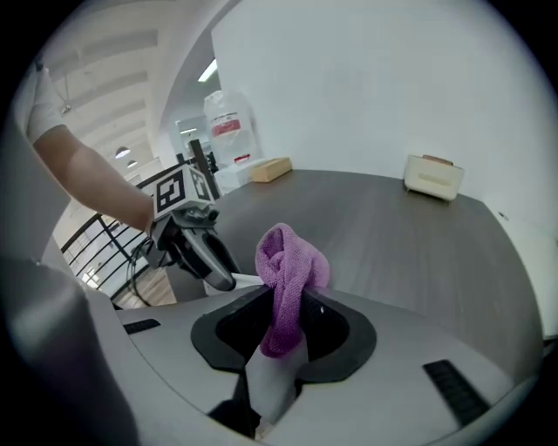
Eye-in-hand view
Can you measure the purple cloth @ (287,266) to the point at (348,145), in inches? 26.2 inches
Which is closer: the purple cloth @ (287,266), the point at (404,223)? the purple cloth @ (287,266)
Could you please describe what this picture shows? A gripper holds a purple cloth near a dark grey table with a cream-coloured object on it, while a person's arm and another gripper with a black-and-white marker are visible on the left.
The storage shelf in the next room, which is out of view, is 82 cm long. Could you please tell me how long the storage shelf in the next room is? 82 cm
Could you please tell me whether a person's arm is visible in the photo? Yes, on the left.
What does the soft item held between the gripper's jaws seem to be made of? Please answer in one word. Fabric
